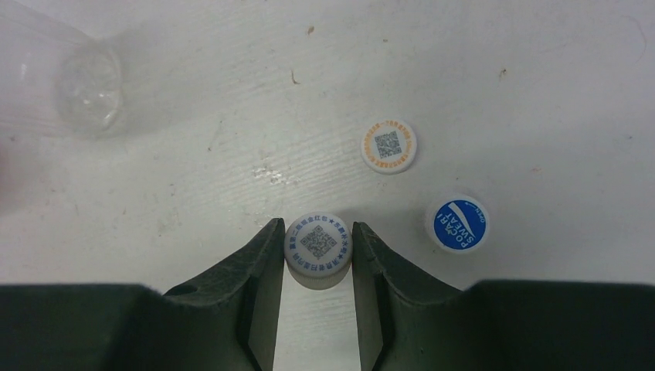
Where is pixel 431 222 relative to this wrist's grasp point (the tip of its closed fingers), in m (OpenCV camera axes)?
(0.056, 0.001, 0.017)

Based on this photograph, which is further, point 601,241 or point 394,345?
point 601,241

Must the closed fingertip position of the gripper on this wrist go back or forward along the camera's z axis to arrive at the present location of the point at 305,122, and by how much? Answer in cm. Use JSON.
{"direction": "forward", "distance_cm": 4.1}

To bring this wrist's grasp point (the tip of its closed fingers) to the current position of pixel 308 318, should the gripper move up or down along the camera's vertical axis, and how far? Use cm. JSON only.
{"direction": "down", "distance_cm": 5.9}

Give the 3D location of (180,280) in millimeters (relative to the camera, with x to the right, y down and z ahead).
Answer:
(-89, 59, 206)

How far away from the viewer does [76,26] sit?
216 mm

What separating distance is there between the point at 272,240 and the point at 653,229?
184mm

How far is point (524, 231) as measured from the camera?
0.172 meters

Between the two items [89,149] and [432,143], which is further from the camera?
[89,149]

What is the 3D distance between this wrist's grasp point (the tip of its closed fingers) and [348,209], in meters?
0.041

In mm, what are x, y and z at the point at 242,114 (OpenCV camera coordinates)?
(-48, -41, 197)

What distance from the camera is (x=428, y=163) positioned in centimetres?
17.9

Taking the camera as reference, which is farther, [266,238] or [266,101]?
[266,101]

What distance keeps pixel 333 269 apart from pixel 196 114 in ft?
0.429

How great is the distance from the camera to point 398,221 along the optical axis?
0.598 ft

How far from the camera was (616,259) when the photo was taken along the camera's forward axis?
164 millimetres

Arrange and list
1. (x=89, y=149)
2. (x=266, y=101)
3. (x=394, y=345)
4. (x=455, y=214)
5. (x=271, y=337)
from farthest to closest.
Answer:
(x=89, y=149) > (x=266, y=101) > (x=455, y=214) > (x=271, y=337) > (x=394, y=345)

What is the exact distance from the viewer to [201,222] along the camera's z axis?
20.3 centimetres

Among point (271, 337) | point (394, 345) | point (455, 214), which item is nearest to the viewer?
point (394, 345)

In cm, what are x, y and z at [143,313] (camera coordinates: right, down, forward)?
(-2.1, 1.5, 3.8)

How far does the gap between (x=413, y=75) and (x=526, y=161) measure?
7.3 cm

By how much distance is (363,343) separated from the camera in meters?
0.109

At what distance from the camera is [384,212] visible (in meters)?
0.184

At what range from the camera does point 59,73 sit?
0.219 meters

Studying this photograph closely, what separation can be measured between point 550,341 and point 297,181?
16.6 cm

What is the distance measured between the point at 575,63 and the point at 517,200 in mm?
74

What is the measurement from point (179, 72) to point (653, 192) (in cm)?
26.3
